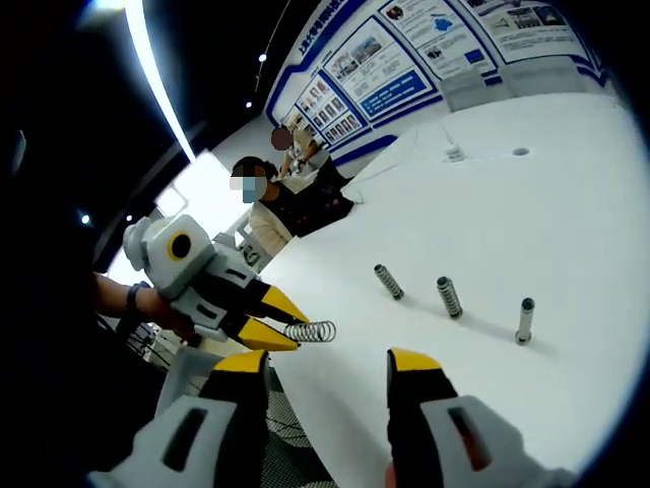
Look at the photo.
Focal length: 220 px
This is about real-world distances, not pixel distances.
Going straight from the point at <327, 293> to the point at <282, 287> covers 19.0 centimeters.
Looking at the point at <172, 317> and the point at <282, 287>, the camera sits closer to the point at <172, 317>.
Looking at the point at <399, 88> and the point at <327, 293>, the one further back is the point at <399, 88>.
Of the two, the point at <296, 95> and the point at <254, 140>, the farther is the point at <254, 140>.
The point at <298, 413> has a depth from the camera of 21.7 centimeters.
